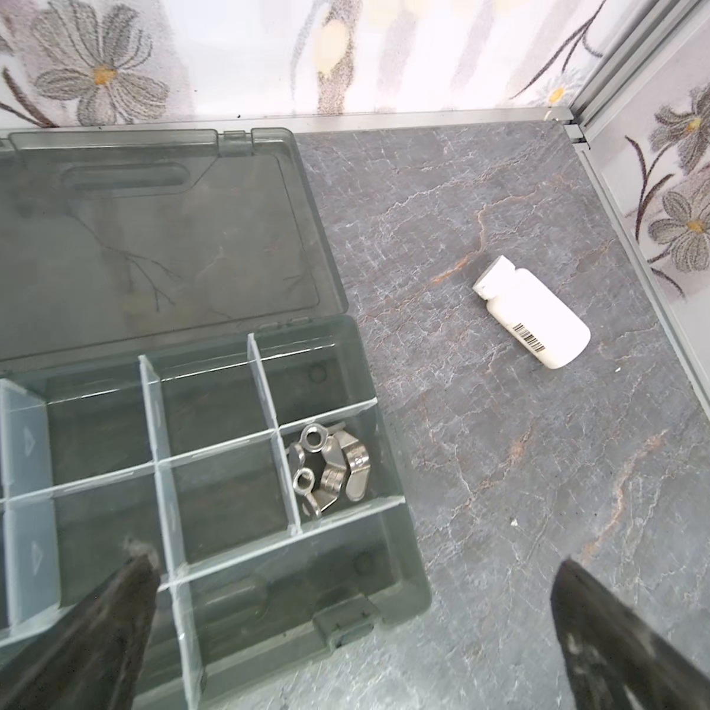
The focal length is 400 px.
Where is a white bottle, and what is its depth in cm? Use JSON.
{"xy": [533, 313], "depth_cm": 35.5}
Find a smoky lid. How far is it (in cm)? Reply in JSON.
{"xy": [103, 246], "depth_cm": 31.2}
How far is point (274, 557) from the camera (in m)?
0.281
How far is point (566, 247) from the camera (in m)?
0.449
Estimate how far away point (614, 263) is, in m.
0.461
